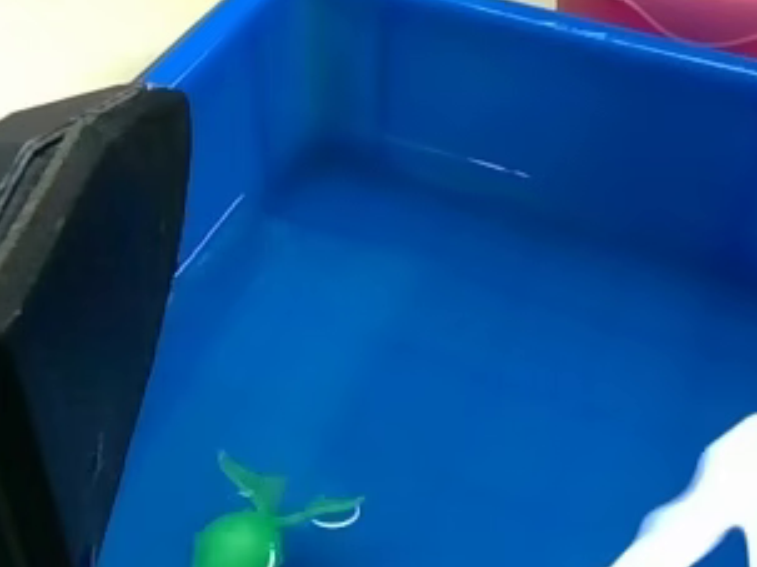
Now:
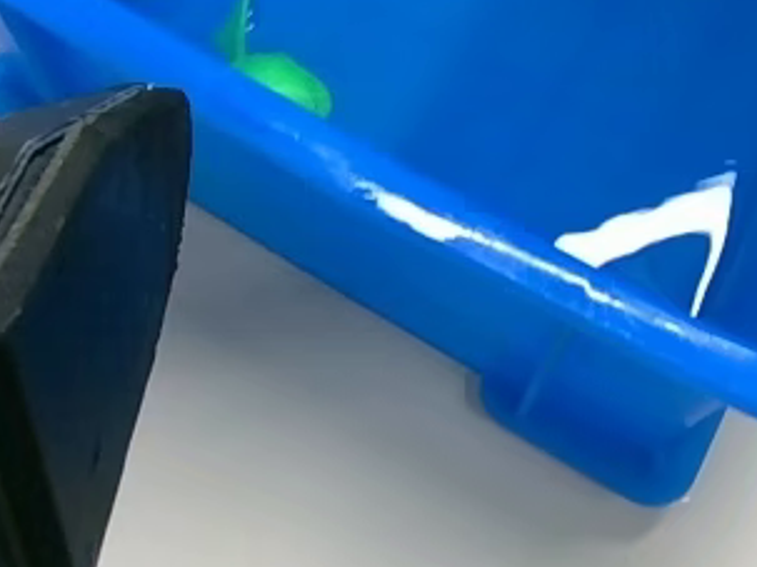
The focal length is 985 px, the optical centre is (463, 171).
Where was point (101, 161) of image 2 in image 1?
on the gripper
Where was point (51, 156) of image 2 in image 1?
on the gripper
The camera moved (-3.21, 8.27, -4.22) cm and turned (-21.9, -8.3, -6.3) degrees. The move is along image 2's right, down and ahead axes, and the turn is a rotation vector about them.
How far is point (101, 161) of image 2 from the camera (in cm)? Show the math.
Same point in image 1: it moves with the camera, so can't triangulate
Estimated depth ≈ 7.1 cm
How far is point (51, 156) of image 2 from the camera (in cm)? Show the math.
Same point in image 1: it moves with the camera, so can't triangulate
Estimated depth ≈ 7.1 cm
